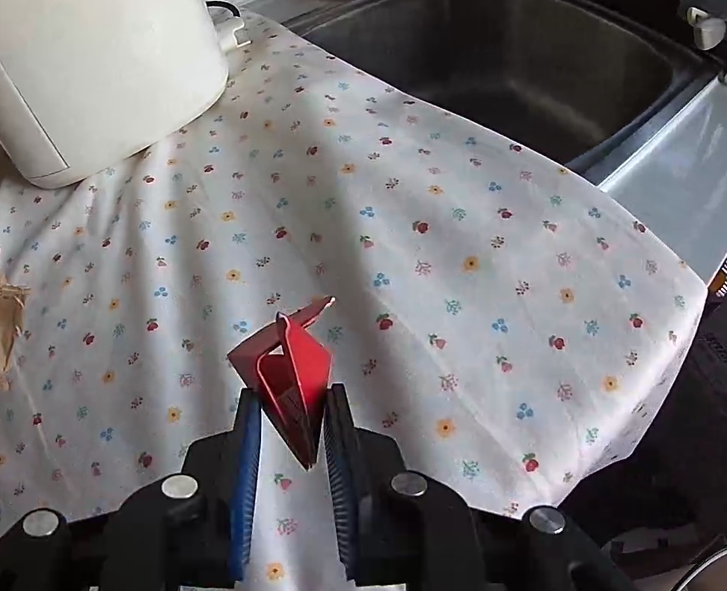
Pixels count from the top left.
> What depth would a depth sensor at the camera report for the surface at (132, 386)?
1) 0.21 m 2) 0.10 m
1
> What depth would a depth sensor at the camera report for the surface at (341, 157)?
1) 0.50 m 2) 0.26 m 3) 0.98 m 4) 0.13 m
2
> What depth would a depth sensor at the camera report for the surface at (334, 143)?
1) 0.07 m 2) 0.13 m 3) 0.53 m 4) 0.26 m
4
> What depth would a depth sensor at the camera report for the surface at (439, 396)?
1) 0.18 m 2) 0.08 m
1
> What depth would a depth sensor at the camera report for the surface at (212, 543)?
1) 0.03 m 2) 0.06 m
2
